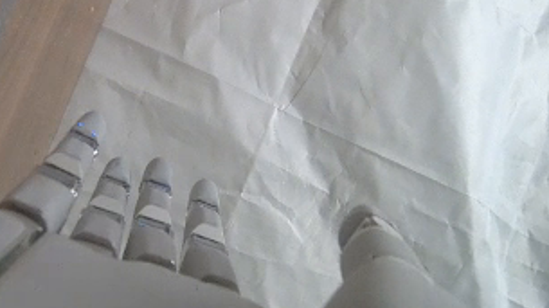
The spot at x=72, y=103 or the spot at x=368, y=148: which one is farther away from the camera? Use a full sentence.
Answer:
Ranking the spot at x=72, y=103 and the spot at x=368, y=148 by depth, the farther comes out as the spot at x=368, y=148.
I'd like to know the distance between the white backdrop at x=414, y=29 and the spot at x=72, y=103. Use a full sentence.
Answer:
The segment joining the white backdrop at x=414, y=29 and the spot at x=72, y=103 has a length of 43.4cm.
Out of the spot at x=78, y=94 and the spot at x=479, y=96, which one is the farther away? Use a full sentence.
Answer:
Checking the spot at x=78, y=94 against the spot at x=479, y=96, the farther from the camera turns out to be the spot at x=479, y=96.
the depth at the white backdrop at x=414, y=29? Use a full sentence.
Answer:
The z-distance from the camera to the white backdrop at x=414, y=29 is 55.0cm.
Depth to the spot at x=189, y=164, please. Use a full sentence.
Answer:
The camera sees the spot at x=189, y=164 at a depth of 50.3cm.
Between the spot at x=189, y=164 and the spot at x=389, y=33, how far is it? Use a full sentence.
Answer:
distance from the spot at x=389, y=33 to the spot at x=189, y=164 is roughly 29.1cm
